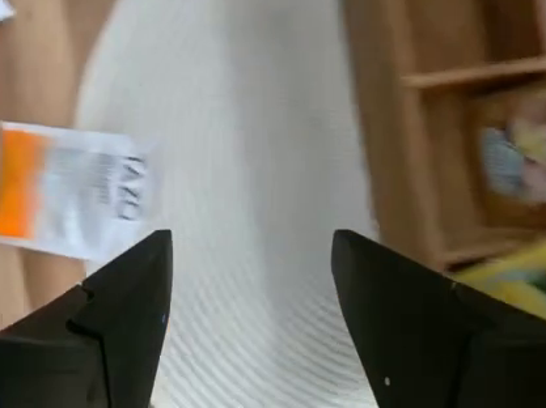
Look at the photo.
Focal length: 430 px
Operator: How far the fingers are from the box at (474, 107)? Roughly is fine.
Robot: 17cm.
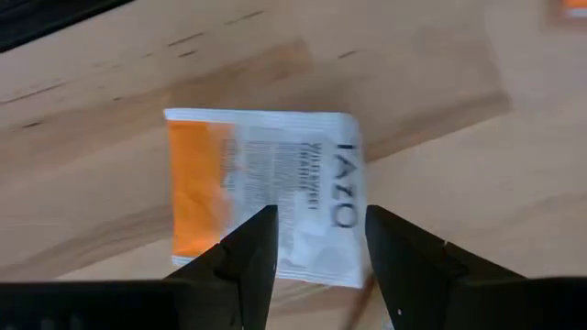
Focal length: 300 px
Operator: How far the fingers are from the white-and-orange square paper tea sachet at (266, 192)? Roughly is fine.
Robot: 3cm.
